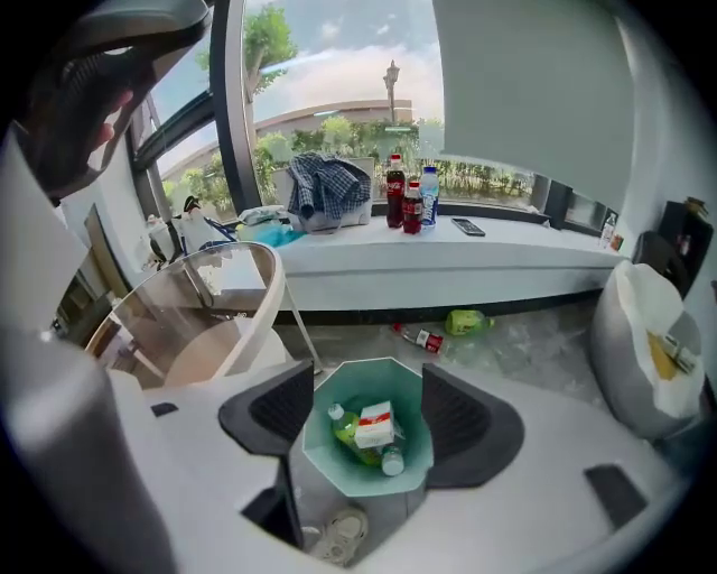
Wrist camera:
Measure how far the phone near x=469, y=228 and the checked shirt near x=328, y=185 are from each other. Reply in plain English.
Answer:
In the real scene, the phone near x=469, y=228 and the checked shirt near x=328, y=185 are separated by 51.1 centimetres, point to point.
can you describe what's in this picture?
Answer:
a gripper is over a green bin with some trash in it, with drinks and clothing on a white window ledge and more bottles lying on the floor.
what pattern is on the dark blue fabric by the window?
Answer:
a checked pattern
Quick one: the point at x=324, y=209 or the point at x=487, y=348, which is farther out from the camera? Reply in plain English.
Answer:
Of the point at x=487, y=348 and the point at x=324, y=209, the one sitting further away is the point at x=487, y=348.
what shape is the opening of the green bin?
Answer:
it's roughly an octagon with straight sides.
